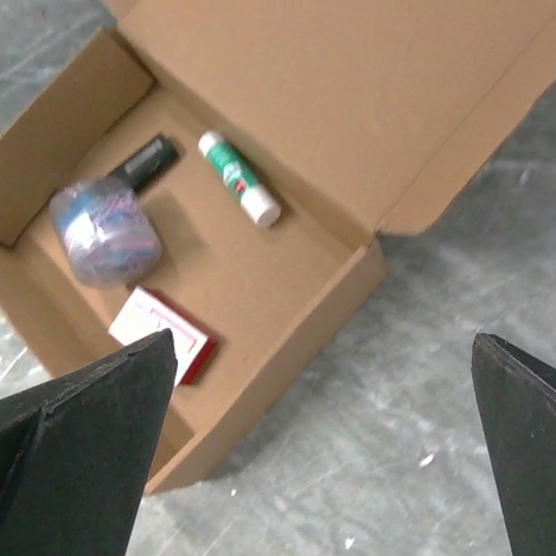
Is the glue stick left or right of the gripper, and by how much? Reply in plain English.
The left/right gap between the gripper fingers and the glue stick measures 0.052 meters left.
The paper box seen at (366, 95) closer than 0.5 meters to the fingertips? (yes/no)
yes
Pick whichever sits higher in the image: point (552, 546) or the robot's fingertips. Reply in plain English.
The robot's fingertips are higher in the image.
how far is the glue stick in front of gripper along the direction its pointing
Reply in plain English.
Measured along the approach axis, the fingertips are short of the glue stick by 0.181 meters.
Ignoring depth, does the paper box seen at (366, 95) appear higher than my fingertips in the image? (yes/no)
Yes.
